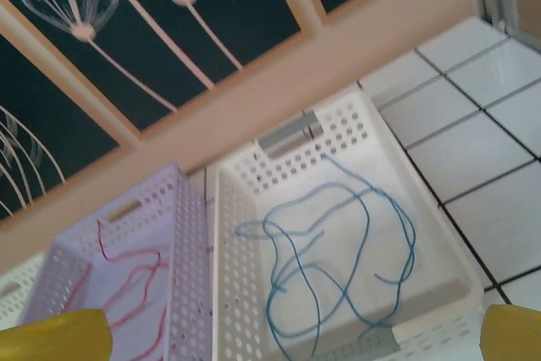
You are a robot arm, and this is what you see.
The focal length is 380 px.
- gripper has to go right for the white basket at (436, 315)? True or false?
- true
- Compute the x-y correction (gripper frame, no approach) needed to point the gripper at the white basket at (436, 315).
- 0.093 m right and 0.107 m down
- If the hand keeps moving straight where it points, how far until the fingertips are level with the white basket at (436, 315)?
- about 0.110 m
